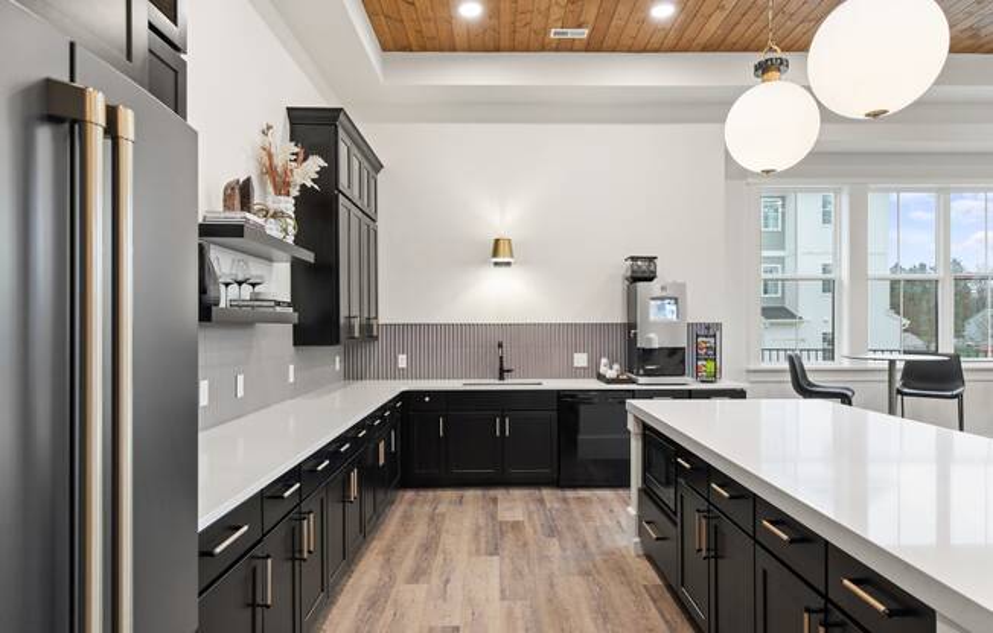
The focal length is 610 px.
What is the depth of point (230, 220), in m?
2.628
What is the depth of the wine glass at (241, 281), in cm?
281.2
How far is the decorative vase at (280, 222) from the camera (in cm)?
324.0
